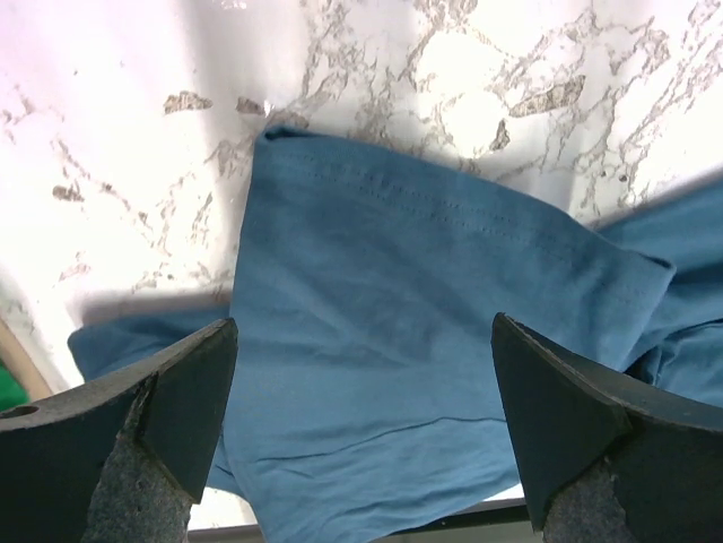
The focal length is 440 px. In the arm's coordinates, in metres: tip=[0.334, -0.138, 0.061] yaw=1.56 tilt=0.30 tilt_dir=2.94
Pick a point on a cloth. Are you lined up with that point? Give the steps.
Cloth: at (382, 259)
Spot straight below the gripper: (357, 262)
Gap right in the image ~ 0.010 m
Gap up in the image ~ 0.001 m
Image right, in the arm's axes = (cos(yaw), sin(yaw)) = (cos(1.56), sin(1.56)) = (0.011, 1.000)
Image up, in the arm's axes = (-sin(yaw), cos(yaw)) = (-1.000, 0.011)
Move = gap right * image right + gap up * image up = 0.010 * (0.011, 1.000) + 0.001 * (-1.000, 0.011) = (-0.001, 0.010) m
New position = tip + move = (0.334, -0.138) + (-0.001, 0.010) = (0.333, -0.128) m
Length of the move = sqrt((-0.001)**2 + 0.010**2) = 0.010 m
Lined up (within 0.02 m)? 0.010 < 0.02, so yes
